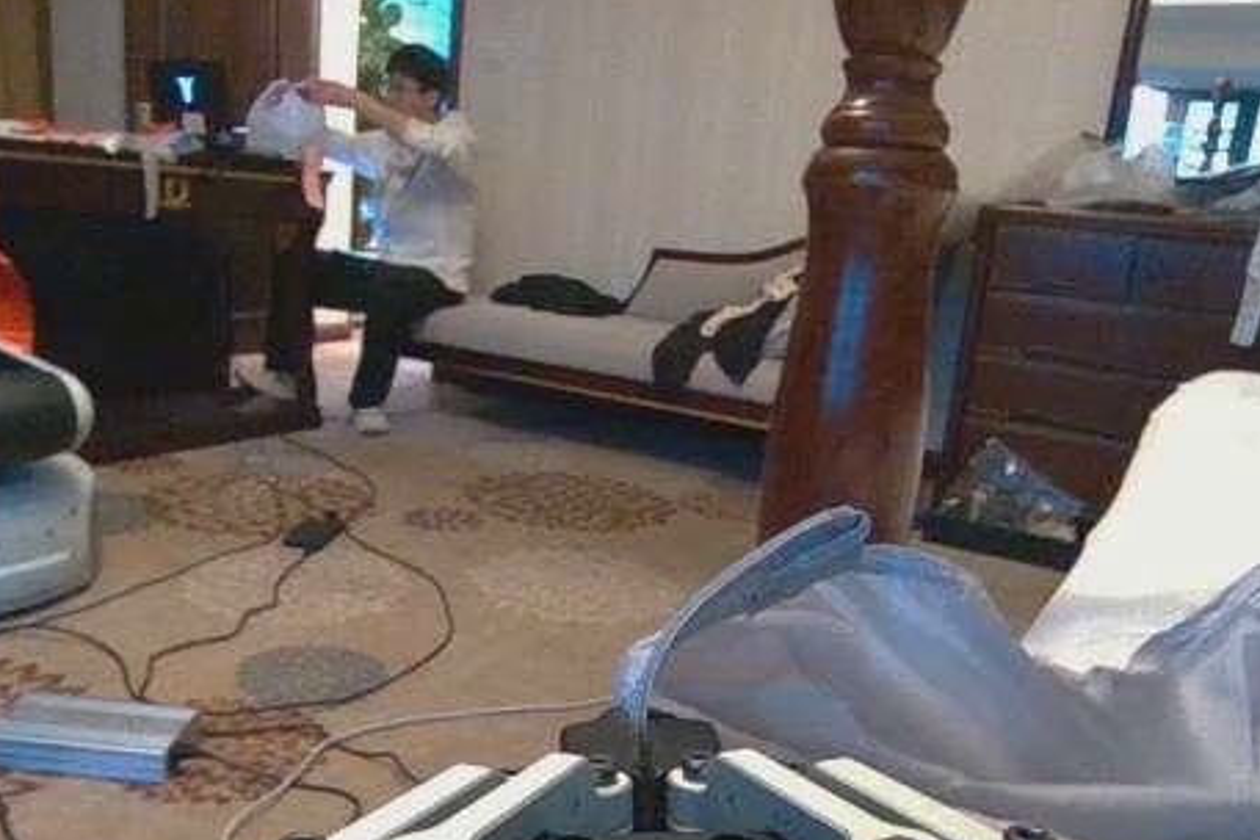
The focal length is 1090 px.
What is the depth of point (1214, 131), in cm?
303.1
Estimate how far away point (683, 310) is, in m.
3.87
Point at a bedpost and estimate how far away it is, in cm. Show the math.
Location: (846, 426)
Edge pixels: (809, 167), (955, 184)
Apparent size = √((955 − 809)² + (184 − 167)²) = 147 px
Real size ≈ 8.6 cm
Distance from the camera = focal length × real size / apparent size = 1090 × 8.6 / 147 = 63.8 cm
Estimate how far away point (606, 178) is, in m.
4.05
